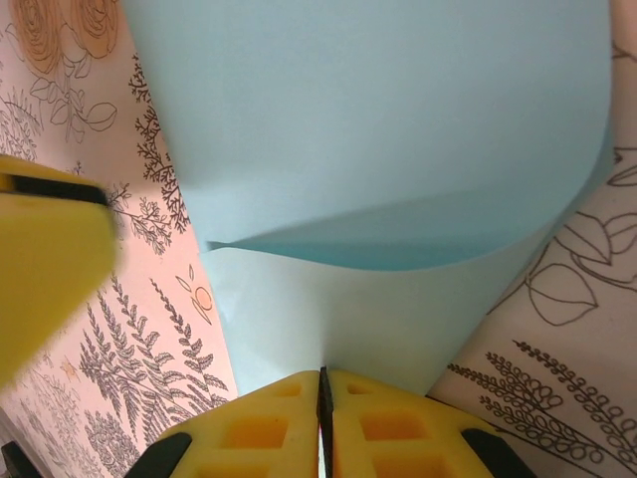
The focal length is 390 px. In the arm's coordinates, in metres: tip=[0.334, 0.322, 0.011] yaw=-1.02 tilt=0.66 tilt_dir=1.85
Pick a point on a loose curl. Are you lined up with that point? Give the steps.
Loose curl: at (378, 119)
Spot straight below the gripper: (328, 385)
Gap right in the image ≈ 0.013 m
Gap up in the image ≈ 0.061 m
Image right, in the arm's axes = (cos(yaw), sin(yaw)) = (cos(-1.02), sin(-1.02)) = (0.523, -0.852)
Image up, in the arm's axes = (-sin(yaw), cos(yaw)) = (0.852, 0.523)
Move = gap right × image right + gap up × image up = 0.013 × (0.523, -0.852) + 0.061 × (0.852, 0.523) = (0.059, 0.021) m
Goal = tip + move = (0.334, 0.322) + (0.059, 0.021) = (0.393, 0.343) m
Distance to move = √(0.059² + 0.021²) = 0.063 m
Lined up (within 0.02 m)? 0.063 ≥ 0.02, so no
